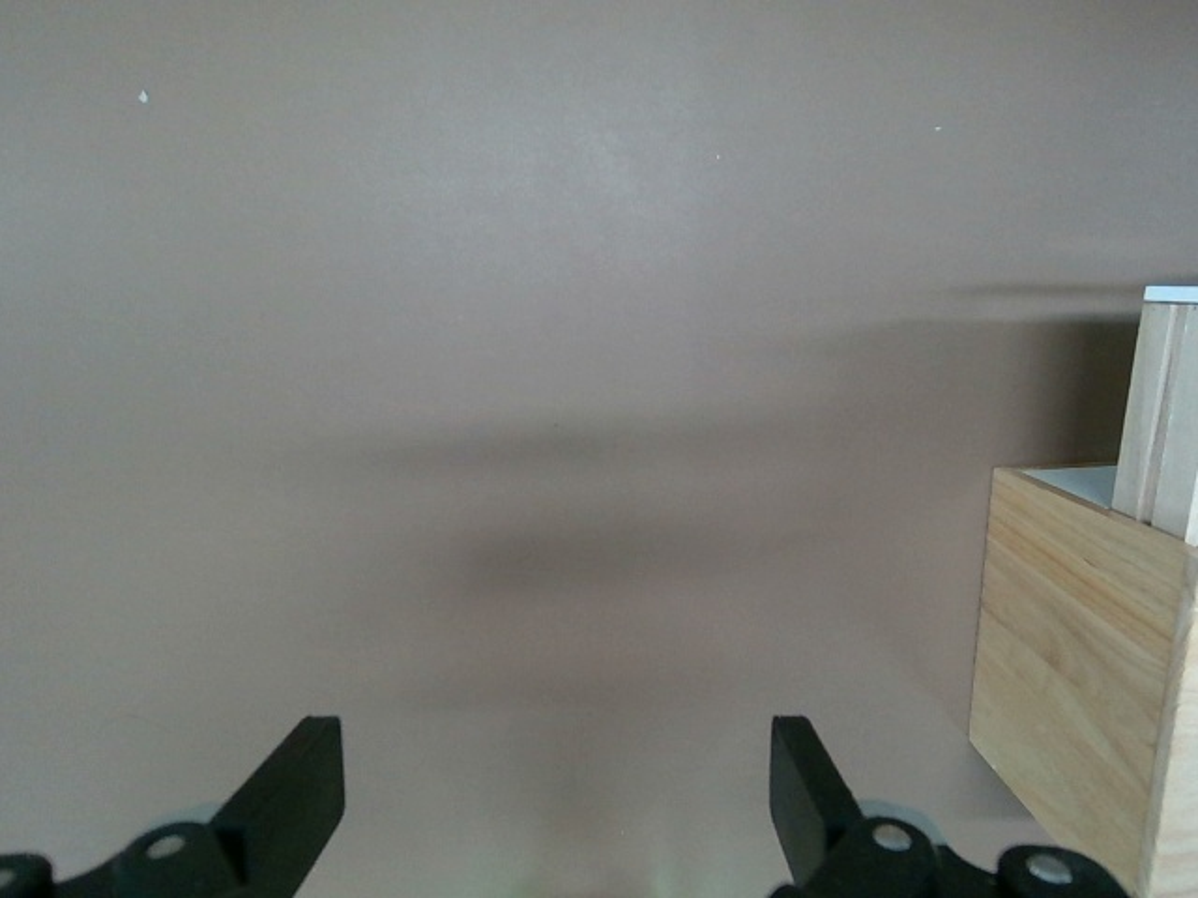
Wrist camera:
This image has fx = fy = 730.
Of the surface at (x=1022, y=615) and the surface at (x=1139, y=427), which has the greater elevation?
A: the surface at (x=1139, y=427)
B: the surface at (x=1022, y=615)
A: the surface at (x=1139, y=427)

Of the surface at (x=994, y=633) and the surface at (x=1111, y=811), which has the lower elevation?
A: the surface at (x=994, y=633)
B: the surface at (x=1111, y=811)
A: the surface at (x=994, y=633)

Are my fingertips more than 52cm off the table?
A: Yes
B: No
B: No

